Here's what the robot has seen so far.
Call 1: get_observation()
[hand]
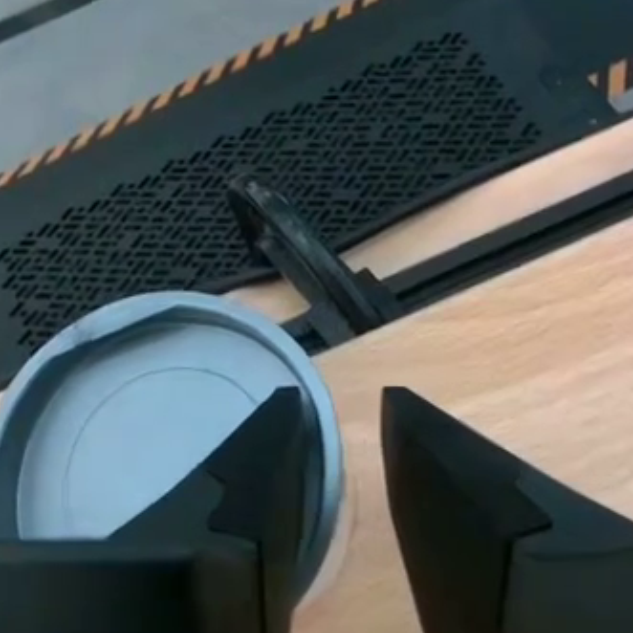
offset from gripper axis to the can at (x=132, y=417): left by 37 millimeters, down by 2 millimeters
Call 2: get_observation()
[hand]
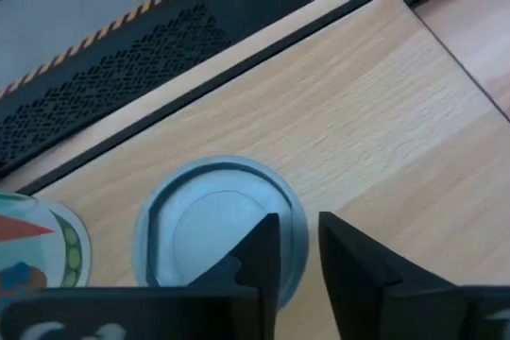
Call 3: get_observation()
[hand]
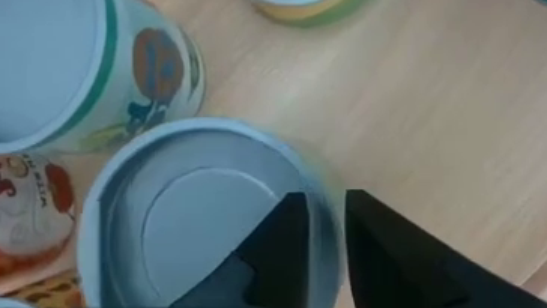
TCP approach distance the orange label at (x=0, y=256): 42 millimeters
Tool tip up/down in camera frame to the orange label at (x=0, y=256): down
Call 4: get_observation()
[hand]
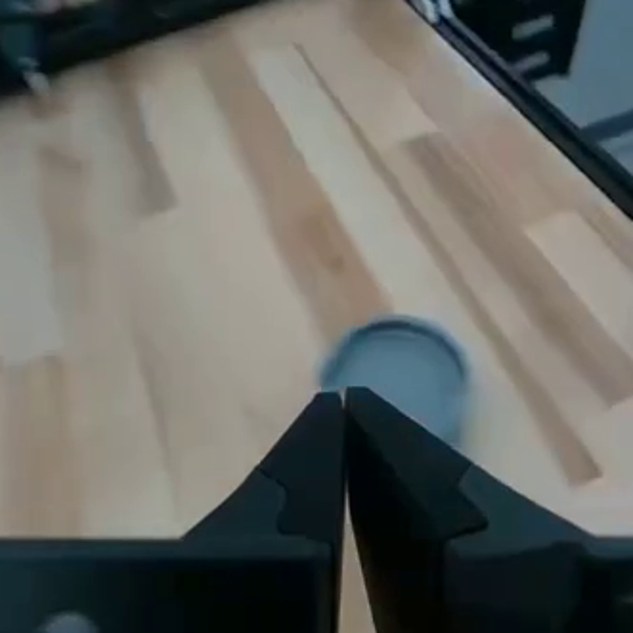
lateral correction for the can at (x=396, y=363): right
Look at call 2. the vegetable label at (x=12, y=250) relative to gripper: left by 96 millimeters, down by 4 millimeters, back by 11 millimeters
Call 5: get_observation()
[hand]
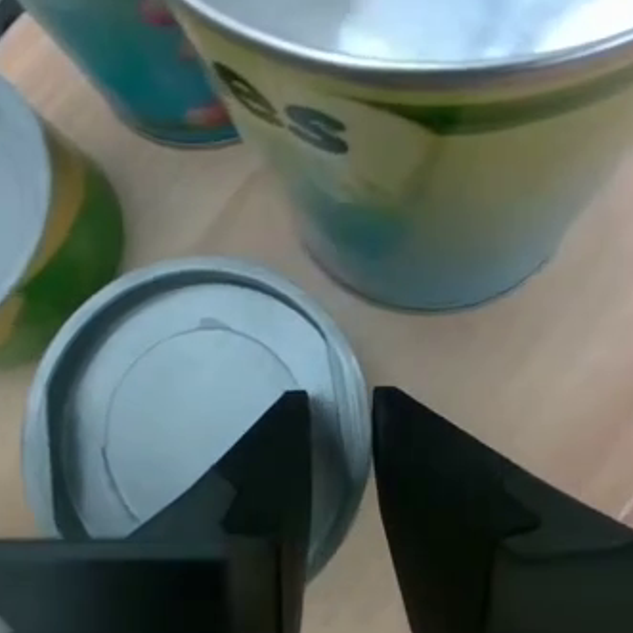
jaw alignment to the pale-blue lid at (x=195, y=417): left by 26 millimeters, down by 2 millimeters
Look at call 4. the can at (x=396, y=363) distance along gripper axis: 158 millimeters
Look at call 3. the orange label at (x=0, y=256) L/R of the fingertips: left
